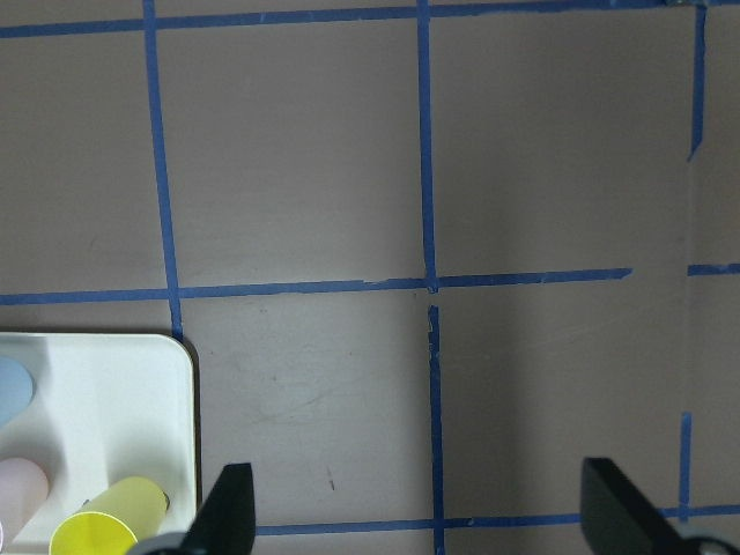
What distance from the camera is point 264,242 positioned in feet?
1.613

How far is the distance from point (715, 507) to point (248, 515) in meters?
0.560

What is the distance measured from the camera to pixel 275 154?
0.481 metres

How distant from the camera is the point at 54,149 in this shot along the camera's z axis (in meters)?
0.480

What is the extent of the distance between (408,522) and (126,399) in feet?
0.972

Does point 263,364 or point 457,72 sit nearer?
point 457,72

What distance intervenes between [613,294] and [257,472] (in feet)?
1.241

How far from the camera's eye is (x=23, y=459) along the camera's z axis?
1.677 feet

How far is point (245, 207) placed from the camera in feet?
1.600

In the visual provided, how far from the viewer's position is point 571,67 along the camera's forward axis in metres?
0.473

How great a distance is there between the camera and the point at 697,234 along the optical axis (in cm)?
49.2

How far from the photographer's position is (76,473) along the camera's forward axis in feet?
1.692

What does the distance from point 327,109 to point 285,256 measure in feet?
0.450

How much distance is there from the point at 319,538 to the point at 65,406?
27.5 cm

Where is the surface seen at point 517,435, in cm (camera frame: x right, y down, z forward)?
(13.9, 15.0, 51.6)

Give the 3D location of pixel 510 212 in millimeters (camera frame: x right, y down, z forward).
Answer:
(125, -61, 489)

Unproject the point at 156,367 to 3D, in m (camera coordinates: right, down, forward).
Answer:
(-0.203, 0.082, 0.503)

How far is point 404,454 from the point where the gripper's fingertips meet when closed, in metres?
0.375

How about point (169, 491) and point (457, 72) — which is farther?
point (169, 491)

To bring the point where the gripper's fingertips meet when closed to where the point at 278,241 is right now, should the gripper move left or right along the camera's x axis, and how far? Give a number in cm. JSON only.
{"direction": "left", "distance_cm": 10.0}

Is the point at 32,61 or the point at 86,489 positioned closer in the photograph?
the point at 32,61

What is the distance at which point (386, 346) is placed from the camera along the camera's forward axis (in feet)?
1.655

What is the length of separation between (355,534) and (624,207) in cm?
40.4

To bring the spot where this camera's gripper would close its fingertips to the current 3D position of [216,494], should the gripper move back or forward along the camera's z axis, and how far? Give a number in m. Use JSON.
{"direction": "back", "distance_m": 0.034}

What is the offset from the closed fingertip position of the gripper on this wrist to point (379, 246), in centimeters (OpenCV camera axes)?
(-0.6, -8.8, 33.2)
